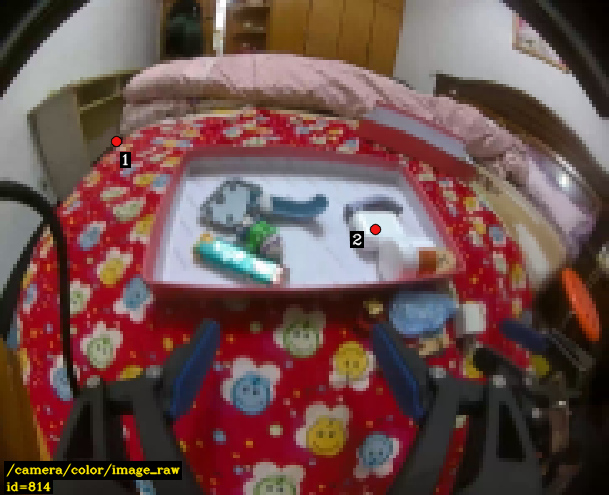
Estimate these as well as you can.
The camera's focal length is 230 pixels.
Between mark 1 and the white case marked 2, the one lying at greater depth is mark 1.
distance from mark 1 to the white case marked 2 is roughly 225.3 cm
